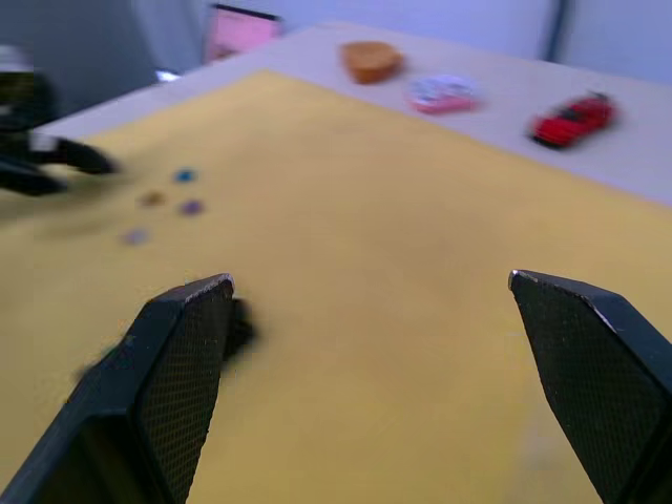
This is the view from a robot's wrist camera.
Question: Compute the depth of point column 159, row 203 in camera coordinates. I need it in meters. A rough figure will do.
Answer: Roughly 0.39 meters from the viewpoint.

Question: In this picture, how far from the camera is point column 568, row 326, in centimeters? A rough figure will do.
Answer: It's about 8 centimeters away.

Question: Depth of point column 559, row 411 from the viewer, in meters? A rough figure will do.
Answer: Maybe 0.08 meters.

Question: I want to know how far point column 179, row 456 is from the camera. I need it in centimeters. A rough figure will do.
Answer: It's roughly 7 centimeters from the lens.

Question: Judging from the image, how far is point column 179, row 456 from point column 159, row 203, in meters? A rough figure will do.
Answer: I'd say 0.36 meters.

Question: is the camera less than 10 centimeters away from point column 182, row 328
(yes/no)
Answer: Yes.

